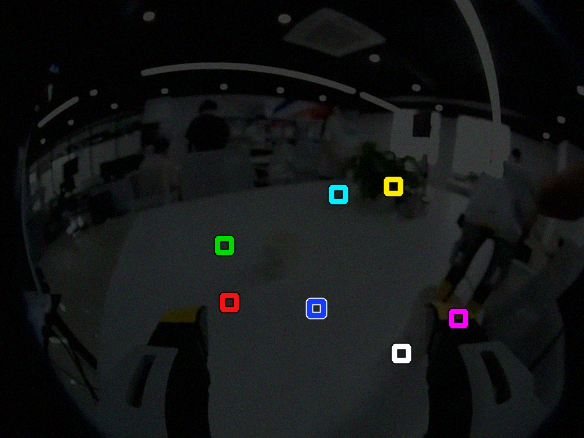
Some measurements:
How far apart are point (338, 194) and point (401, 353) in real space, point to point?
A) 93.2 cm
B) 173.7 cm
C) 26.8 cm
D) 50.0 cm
A) 93.2 cm

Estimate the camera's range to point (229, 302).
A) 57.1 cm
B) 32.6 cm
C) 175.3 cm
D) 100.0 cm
B) 32.6 cm

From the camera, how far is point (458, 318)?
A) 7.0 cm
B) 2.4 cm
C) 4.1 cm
A) 7.0 cm

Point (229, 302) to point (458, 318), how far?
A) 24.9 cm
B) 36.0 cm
B) 36.0 cm

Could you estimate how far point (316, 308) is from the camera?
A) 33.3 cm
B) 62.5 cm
A) 33.3 cm

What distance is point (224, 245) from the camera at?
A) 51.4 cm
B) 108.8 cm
A) 51.4 cm

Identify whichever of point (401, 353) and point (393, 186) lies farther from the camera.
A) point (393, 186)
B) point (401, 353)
A) point (393, 186)

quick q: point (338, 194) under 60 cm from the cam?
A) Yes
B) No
B) No

